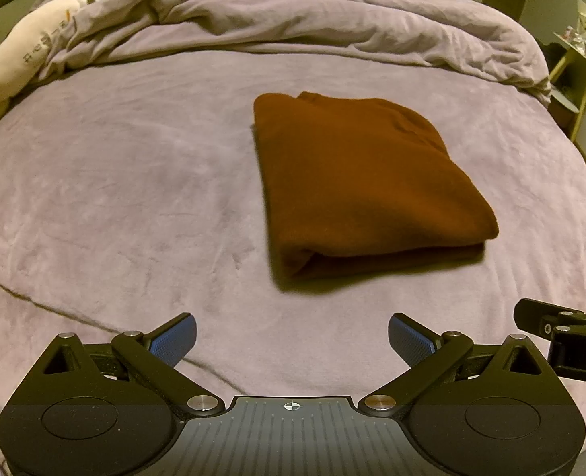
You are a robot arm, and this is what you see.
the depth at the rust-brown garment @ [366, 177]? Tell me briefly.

From the viewpoint of this photo, the rust-brown garment @ [366, 177] is 253 millimetres away.

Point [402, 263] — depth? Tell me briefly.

The distance between the lens and point [402, 263] is 265 millimetres.

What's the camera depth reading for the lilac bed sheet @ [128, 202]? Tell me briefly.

The lilac bed sheet @ [128, 202] lies at roughly 300 millimetres from the camera.

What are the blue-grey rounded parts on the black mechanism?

Gripper finger pads

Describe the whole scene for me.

A folded rust-brown cloth item lies on a pale lilac-grey sheet, with bunched fabric along the far edge. The black gripper with blue-grey finger pads is open at the bottom of the view. Part of a cream, pillow-like object shows at the top left.

